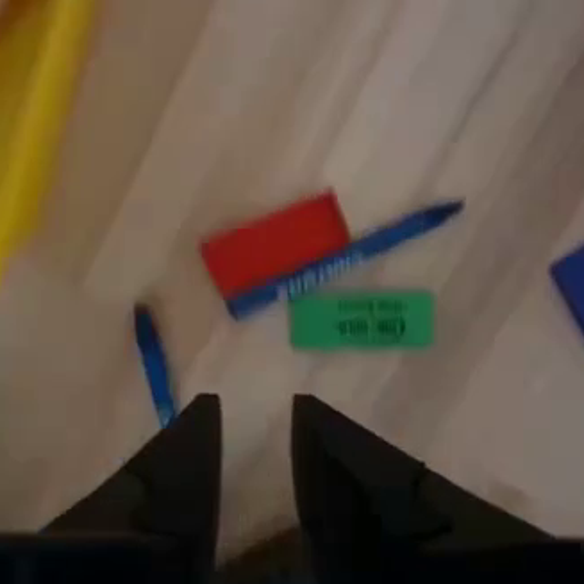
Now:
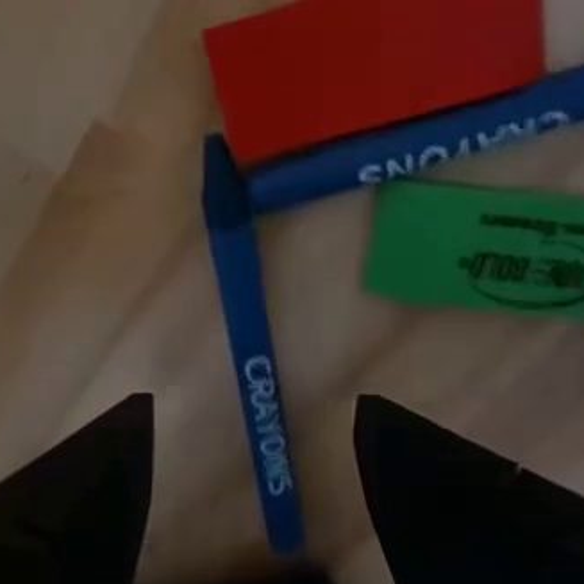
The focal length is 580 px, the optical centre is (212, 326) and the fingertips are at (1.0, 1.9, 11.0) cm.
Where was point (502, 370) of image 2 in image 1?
[373, 382]
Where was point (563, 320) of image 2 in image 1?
[393, 351]
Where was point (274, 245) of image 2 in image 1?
[247, 334]
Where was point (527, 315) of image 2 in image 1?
[375, 350]
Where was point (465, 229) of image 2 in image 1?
[332, 311]
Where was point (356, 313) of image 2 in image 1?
[293, 361]
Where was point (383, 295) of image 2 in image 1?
[303, 349]
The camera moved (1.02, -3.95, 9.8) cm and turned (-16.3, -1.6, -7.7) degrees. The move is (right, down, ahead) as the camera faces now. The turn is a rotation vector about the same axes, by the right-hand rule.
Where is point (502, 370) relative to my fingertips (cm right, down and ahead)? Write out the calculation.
Same point in image 1: (373, 382)
Lens distortion: small
Corrected for the turn = (373, 382) rotated by (16.3, 1.6, 7.7) degrees = (394, 239)
Shift in y = 239 - 370 = -131 px
Pixels from centre = 239 - 326 = -87 px
Depth = (focal length · move down - pixels from centre · move ahead) / shift = (580 · (-3.95) - (-87) · 9.8) / (-131) = (-2291 - (-852.6)) / (-131) = -1438.4 / (-131) = 11.0 cm
Right of the camera = (x - centre x) · depth / focal length = (502 - 212) · 11.0 / 580 = 5.5 cm
Down from the camera = (y - centre y) · depth / focal length = (370 - 326) · 11.0 / 580 = 0.8 cm
Offset = (right, down, depth) - fingertips = (5.5, 0.8, 11.0) - (1.0, 1.9, 11.0) = (4.5, -1.1, 0.0) cm
Between the fingers? maybe
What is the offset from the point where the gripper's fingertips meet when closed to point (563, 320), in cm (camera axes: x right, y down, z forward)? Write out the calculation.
Same point in image 1: (393, 351)
Lens distortion: small
Corrected for the turn = (393, 351) rotated by (16.3, 1.6, 7.7) degrees = (422, 210)
Shift in x = 422 - 563 = -141 px
Pixels from centre = 422 - 212 = 210 px
Depth = (focal length · move right - pixels from centre · move ahead) / shift = (580 · 1.02 - 210 · 9.8) / (-141) = (591.6 - 2058) / (-141) = -1466.4 / (-141) = 10.4 cm
Right of the camera = (x - centre x) · depth / focal length = (563 - 212) · 10.4 / 580 = 6.3 cm
Down from the camera = (y - centre y) · depth / focal length = (320 - 326) · 10.4 / 580 = -0.1 cm
Offset = (right, down, depth) - fingertips = (6.3, -0.1, 10.4) - (1.0, 1.9, 11.0) = (5.3, -2.0, -0.6) cm
Between the fingers? no
